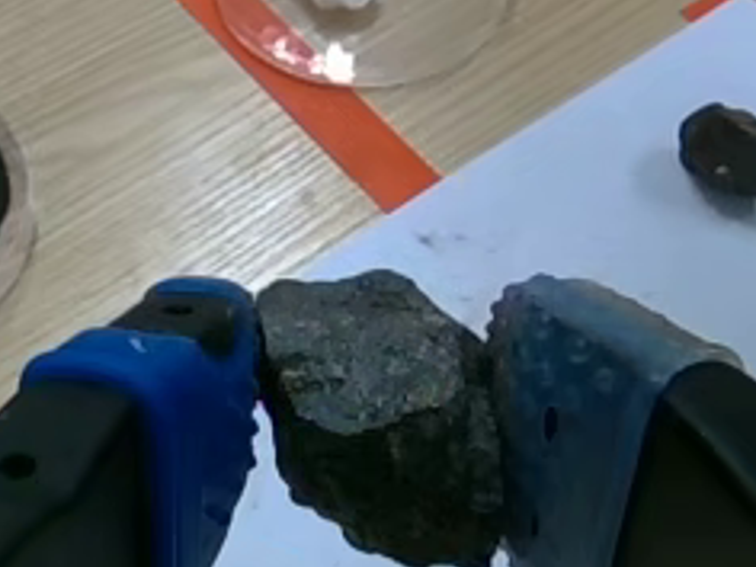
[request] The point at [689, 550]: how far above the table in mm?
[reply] 171
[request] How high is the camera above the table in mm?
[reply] 277
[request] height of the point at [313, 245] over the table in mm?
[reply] 0
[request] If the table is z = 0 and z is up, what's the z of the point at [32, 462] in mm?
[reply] 180
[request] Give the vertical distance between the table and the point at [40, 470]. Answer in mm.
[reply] 181
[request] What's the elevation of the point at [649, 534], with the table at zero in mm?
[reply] 165
